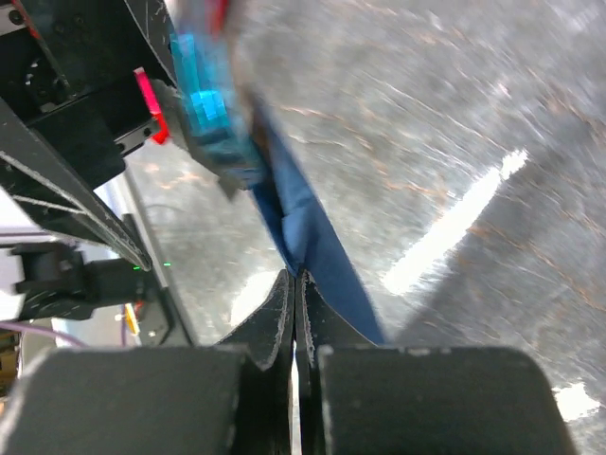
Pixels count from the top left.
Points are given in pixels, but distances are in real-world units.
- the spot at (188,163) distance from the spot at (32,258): 20 cm.
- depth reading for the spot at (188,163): 43 cm.
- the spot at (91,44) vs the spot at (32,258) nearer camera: The spot at (91,44).
